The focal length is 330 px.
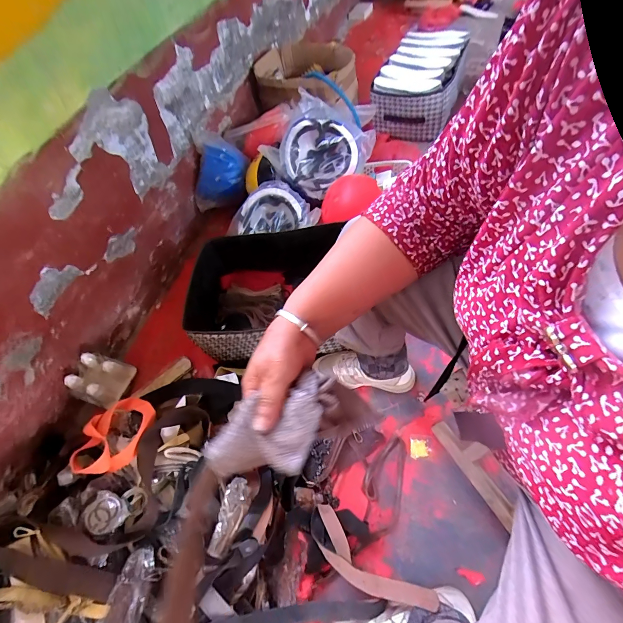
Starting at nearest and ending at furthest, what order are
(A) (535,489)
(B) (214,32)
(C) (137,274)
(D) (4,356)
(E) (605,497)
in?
1. (E) (605,497)
2. (A) (535,489)
3. (D) (4,356)
4. (C) (137,274)
5. (B) (214,32)

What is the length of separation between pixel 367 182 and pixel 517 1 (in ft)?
5.797

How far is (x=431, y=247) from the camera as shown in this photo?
0.367 m

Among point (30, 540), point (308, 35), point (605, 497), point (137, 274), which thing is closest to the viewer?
point (605, 497)

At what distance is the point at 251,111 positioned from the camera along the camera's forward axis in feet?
4.349

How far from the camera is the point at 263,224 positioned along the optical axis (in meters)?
1.055

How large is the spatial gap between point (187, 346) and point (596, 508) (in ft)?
3.431

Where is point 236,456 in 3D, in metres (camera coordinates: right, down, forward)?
(-0.070, 0.135, 0.307)

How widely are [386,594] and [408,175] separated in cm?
63.4

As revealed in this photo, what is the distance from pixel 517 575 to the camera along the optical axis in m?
0.314

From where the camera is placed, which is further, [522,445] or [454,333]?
[454,333]

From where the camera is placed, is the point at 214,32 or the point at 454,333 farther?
the point at 214,32

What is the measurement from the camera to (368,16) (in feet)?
6.754

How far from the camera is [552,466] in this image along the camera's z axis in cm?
22.2

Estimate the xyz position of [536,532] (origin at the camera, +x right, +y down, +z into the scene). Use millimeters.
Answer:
(224, 220, 329)

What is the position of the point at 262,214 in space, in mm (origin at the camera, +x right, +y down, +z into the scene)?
(-154, -306, 1038)

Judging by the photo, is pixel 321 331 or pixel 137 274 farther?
pixel 137 274

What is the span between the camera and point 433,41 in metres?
1.328

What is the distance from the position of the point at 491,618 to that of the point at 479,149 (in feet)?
1.346

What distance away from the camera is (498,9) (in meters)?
1.790

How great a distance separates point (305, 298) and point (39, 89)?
2.576 feet

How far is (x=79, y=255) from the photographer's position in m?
0.845

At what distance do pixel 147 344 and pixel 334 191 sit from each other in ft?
2.387
